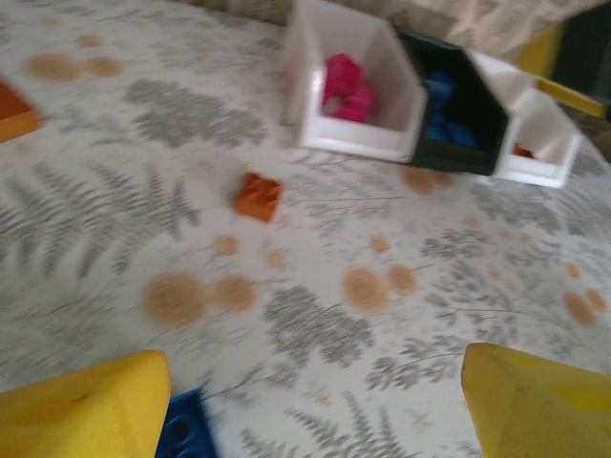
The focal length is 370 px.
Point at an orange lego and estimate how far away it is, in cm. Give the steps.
Pixel: (260, 195)
Opposite edges: (251, 217), (265, 178)
Apparent span = √((265 - 251)² + (217 - 178)²) = 41 px
True span ≈ 3.4 cm
Depth = focal length · true span / apparent span = 370 · 3.4 / 41 = 30.7 cm
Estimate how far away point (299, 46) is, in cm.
37.1
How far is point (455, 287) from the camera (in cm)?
34.5
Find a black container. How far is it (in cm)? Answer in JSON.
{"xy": [474, 109], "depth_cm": 45.3}
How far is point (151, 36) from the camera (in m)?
0.391
